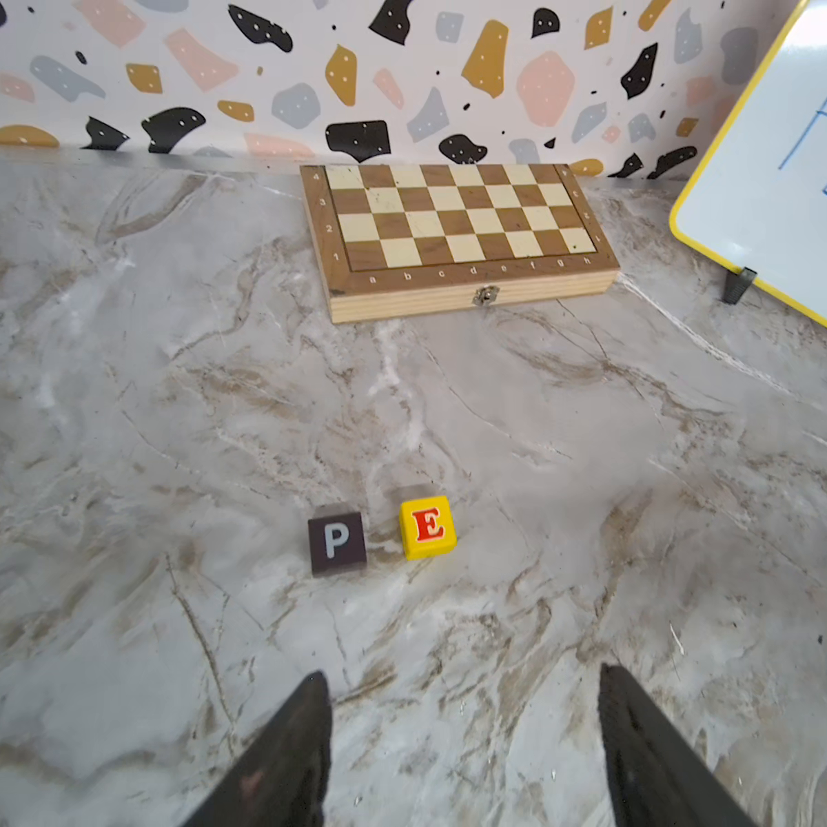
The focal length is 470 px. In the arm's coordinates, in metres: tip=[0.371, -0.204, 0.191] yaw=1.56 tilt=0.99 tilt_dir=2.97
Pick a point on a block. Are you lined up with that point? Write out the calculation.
Block: pixel (426, 515)
Where the gripper would land if lowered straight down: (393, 700)
Gap right in the picture ≈ 0.010 m
Gap up in the picture ≈ 0.089 m
Picture right, in the arm's axes = (cos(yaw), sin(yaw)) = (cos(1.56), sin(1.56)) = (0.011, 1.000)
Picture up, in the arm's axes = (-sin(yaw), cos(yaw)) = (-1.000, 0.011)
Move = gap right × picture right + gap up × picture up = 0.010 × (0.011, 1.000) + 0.089 × (-1.000, 0.011) = (-0.089, 0.011) m
Target = tip + move = (0.371, -0.204) + (-0.089, 0.011) = (0.282, -0.193) m
Length of the move = √((-0.089)² + 0.011²) = 0.090 m
Lined up (within 0.02 m)? 0.090 ≥ 0.02, so no
